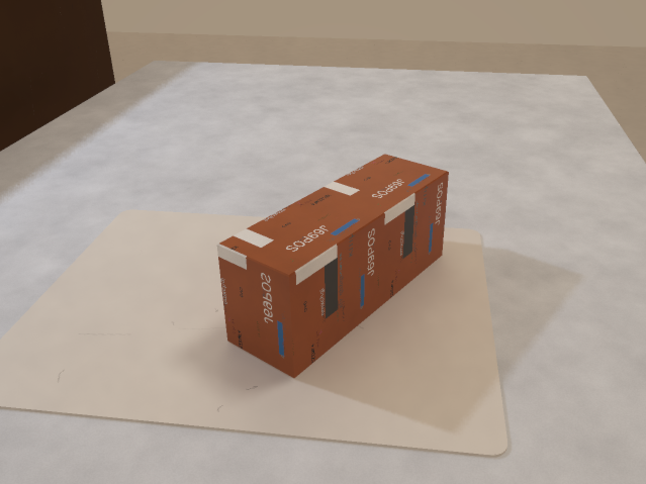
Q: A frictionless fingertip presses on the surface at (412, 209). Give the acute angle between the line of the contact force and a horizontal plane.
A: 0 degrees.
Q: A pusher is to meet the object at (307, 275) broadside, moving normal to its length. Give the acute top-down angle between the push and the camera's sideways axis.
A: 40 degrees.
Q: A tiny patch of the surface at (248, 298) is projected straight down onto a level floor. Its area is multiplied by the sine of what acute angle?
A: 0 degrees.
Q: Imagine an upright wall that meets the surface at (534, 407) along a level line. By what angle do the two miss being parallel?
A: 90 degrees.
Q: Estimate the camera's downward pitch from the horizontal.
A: 30 degrees.
